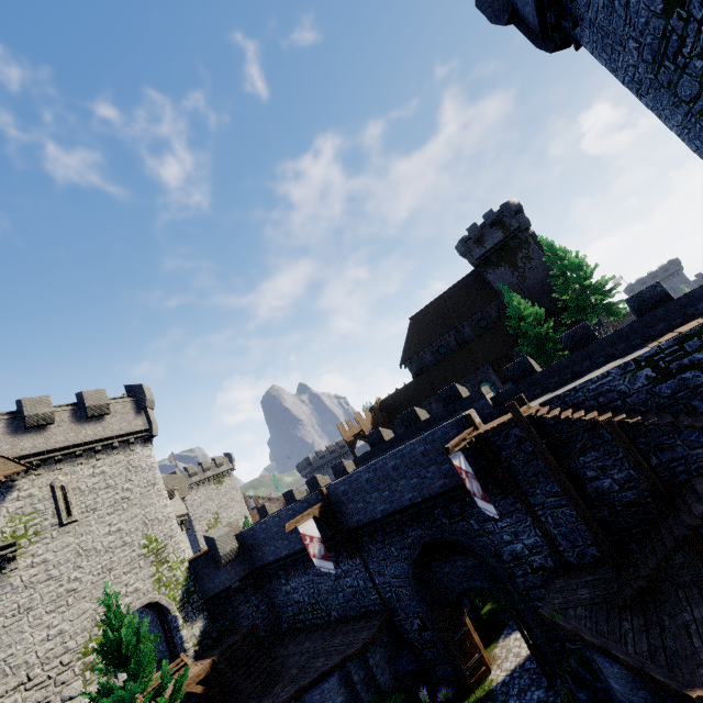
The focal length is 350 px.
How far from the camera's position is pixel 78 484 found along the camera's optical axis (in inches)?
832

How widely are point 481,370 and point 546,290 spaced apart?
11.0 metres

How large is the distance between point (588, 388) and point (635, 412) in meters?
1.65

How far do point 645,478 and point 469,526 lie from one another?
297 inches

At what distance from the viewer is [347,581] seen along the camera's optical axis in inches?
799

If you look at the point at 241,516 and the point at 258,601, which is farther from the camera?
the point at 241,516

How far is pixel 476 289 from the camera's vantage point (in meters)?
43.6

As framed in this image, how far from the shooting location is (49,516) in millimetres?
19500

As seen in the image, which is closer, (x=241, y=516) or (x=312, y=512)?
(x=312, y=512)

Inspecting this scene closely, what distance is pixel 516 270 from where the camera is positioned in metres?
39.8

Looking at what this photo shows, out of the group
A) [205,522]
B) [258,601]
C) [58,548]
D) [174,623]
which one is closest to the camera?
[58,548]

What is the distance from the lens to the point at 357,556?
65.0 feet

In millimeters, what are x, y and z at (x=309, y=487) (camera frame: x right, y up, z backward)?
(-3226, -10348, -26812)

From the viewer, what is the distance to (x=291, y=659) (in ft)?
62.2

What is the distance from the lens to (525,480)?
48.1ft

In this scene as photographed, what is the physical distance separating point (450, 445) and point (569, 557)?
7026 mm

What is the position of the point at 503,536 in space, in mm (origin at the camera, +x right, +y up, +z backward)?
(6617, -8051, -15289)

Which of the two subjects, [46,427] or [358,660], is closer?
[358,660]

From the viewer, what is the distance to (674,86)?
8305mm

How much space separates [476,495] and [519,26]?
16.5 metres

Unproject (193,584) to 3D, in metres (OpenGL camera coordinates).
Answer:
(-10.08, -14.93, -22.48)

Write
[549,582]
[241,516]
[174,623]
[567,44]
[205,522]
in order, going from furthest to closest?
1. [241,516]
2. [205,522]
3. [174,623]
4. [549,582]
5. [567,44]

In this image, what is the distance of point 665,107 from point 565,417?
9.23 m
